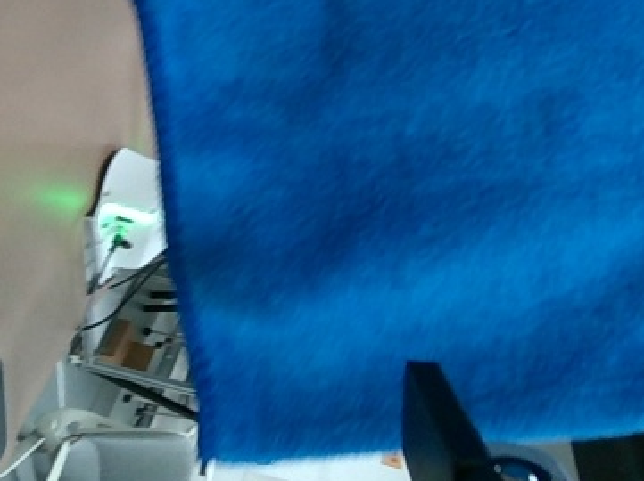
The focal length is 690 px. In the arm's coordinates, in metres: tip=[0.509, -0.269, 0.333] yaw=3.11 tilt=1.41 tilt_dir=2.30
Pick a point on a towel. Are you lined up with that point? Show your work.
Towel: pixel (446, 125)
Where the gripper would land if lowered straight down: left of the image
Offset right in the image ≈ 0.064 m
Offset up in the image ≈ 0.040 m
Image right, in the arm's axes = (cos(yaw), sin(yaw)) = (cos(3.11), sin(3.11)) = (-1.000, 0.032)
Image up, in the arm's axes = (-sin(yaw), cos(yaw)) = (-0.032, -1.000)
Move = offset right · image right + offset up · image up = 0.064 · (-1.000, 0.032) + 0.040 · (-0.032, -1.000) = (-0.065, -0.038) m
Goal = tip + move = (0.509, -0.269) + (-0.065, -0.038) = (0.444, -0.307) m
Length of the move = √((-0.065)² + (-0.038)²) = 0.075 m
Lined up (within 0.02 m)? 0.075 ≥ 0.02, so no
